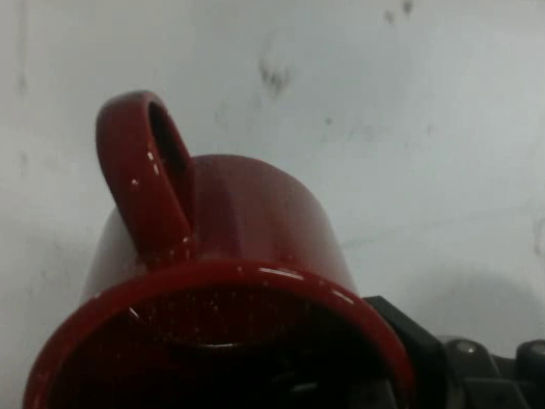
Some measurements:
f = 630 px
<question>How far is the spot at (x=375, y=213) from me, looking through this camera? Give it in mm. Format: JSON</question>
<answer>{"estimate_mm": 357}</answer>
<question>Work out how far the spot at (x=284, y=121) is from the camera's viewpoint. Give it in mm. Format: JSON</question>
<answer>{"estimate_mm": 363}</answer>
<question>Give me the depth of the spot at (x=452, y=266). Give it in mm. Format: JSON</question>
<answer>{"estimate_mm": 353}</answer>
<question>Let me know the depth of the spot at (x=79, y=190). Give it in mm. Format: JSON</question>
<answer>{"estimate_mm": 366}</answer>
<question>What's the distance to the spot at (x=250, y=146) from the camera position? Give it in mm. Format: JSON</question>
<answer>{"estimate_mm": 363}</answer>
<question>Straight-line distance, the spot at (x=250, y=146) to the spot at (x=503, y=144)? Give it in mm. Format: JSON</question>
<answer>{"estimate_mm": 142}</answer>
